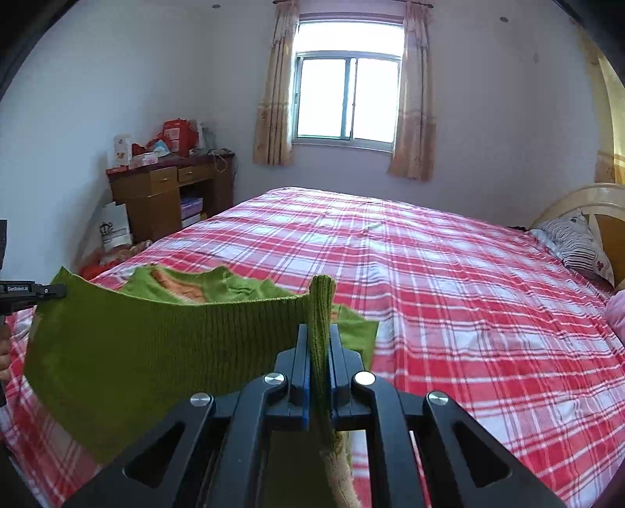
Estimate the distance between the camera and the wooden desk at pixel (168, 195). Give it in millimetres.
1464
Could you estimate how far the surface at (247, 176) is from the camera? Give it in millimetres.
2240
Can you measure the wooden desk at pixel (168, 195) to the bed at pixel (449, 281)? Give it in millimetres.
1784
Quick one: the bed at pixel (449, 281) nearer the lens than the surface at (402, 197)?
Yes.
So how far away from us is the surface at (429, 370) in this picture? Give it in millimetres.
268
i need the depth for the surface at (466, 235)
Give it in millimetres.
815
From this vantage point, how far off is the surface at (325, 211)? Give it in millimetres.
915
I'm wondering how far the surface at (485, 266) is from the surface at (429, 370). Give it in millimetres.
469
